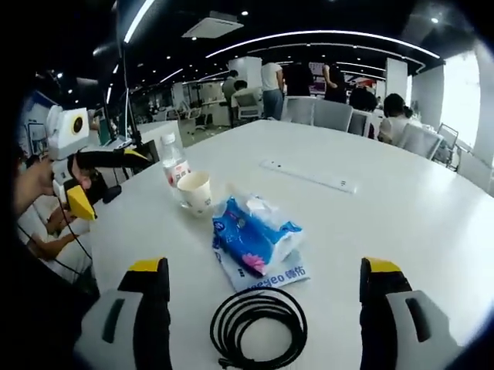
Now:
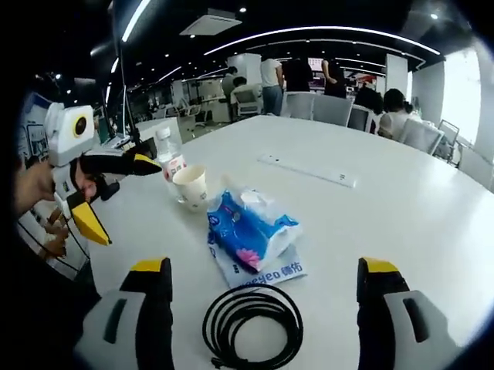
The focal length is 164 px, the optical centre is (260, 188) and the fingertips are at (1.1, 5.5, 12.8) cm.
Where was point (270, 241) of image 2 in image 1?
[275, 246]
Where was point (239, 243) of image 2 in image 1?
[245, 248]
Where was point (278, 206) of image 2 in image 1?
[282, 213]
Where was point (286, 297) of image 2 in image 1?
[291, 299]
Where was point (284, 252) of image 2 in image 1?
[288, 256]
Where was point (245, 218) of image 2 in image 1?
[250, 224]
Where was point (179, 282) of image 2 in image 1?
[186, 286]
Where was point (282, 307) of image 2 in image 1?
[288, 309]
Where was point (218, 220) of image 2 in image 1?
[224, 226]
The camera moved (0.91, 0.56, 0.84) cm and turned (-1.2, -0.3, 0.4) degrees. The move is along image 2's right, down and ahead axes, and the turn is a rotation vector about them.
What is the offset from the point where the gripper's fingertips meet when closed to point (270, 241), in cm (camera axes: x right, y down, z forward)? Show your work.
Same point in image 1: (275, 246)
Lens distortion: small
Corrected for the turn = (275, 246) rotated by (1.2, 0.3, -0.4) degrees = (276, 242)
Disparity in x = 276 - 270 = 6 px, too small to triangulate
Depth ~ 20.2 cm
Right of the camera ~ 1.4 cm
Down from the camera ~ 6.7 cm
Offset = (right, down, depth) - fingertips = (1.4, 6.7, 20.2) - (1.1, 5.5, 12.8) = (0.3, 1.2, 7.4) cm
If I closed now, would that point be between the fingertips? no
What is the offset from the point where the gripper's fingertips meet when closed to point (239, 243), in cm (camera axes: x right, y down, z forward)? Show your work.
Same point in image 1: (245, 248)
Lens distortion: small
Corrected for the turn = (245, 248) rotated by (1.2, 0.3, -0.4) degrees = (246, 244)
Disparity in x = 246 - 239 = 7 px, too small to triangulate
Depth ~ 22.3 cm
Right of the camera ~ -2.9 cm
Down from the camera ~ 7.8 cm
Offset = (right, down, depth) - fingertips = (-2.9, 7.8, 22.3) - (1.1, 5.5, 12.8) = (-4.0, 2.3, 9.5) cm
If I closed now, would that point be between the fingertips? no
